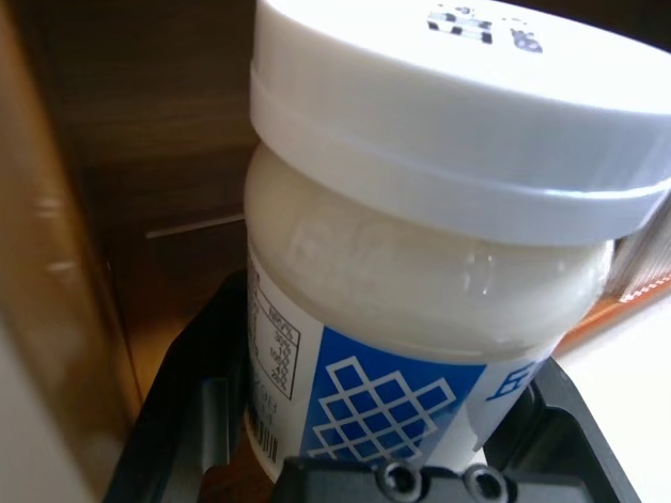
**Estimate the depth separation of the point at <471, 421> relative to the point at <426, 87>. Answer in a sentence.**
Seen from the camera, the point at <471, 421> lies further off than the point at <426, 87> by about 0.020 m.

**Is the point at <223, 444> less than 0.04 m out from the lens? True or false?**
false

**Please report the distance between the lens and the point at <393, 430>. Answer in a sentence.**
The z-distance from the camera to the point at <393, 430> is 0.065 m.

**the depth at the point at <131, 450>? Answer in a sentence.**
In this image, the depth of the point at <131, 450> is roughly 0.061 m.

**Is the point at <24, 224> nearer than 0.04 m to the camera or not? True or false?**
false

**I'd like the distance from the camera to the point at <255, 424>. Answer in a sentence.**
Looking through the camera, the point at <255, 424> is about 0.079 m away.

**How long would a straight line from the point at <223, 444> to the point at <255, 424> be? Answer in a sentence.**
From the point at <223, 444> to the point at <255, 424> it is 0.007 m.

